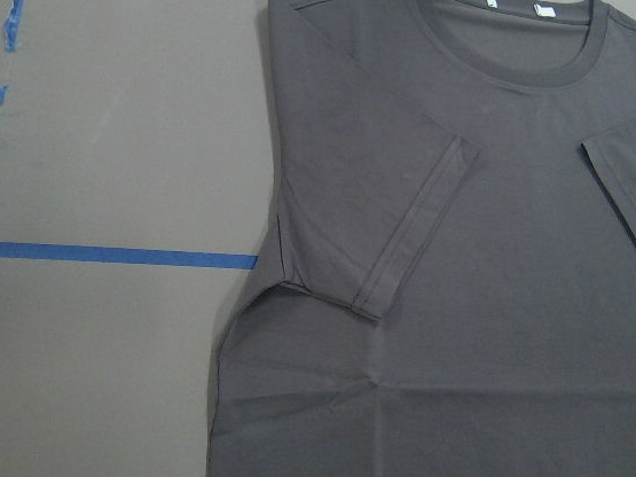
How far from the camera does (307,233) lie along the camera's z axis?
379 mm

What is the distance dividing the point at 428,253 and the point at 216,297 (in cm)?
15.8

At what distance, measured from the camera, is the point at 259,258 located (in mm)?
367

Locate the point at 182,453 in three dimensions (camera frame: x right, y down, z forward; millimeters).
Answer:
(-82, 131, 320)

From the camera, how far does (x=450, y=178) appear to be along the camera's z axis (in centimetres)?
42.0

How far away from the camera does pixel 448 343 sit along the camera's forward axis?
14.89 inches

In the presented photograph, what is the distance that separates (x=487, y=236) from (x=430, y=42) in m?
0.175

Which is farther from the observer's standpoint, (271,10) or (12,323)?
(271,10)

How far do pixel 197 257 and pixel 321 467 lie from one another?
0.520ft

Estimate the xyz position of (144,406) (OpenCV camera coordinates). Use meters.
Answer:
(-0.106, 0.103, 0.324)

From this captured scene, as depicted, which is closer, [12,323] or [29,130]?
[12,323]

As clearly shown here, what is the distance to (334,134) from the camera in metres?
0.410

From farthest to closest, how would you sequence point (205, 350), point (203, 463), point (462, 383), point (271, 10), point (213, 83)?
point (271, 10)
point (213, 83)
point (462, 383)
point (205, 350)
point (203, 463)

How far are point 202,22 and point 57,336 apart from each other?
255 mm

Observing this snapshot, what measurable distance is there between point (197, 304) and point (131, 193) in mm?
89

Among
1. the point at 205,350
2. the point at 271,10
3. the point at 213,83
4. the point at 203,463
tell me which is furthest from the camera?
the point at 271,10

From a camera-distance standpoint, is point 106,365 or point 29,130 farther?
point 29,130

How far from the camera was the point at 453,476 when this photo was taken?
0.351m

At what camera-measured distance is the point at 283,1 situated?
1.442 feet

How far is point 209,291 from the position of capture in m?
0.354

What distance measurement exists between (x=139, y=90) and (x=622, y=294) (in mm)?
402

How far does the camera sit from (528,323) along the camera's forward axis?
396 millimetres

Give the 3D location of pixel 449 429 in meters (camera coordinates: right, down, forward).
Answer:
(0.090, 0.130, 0.360)
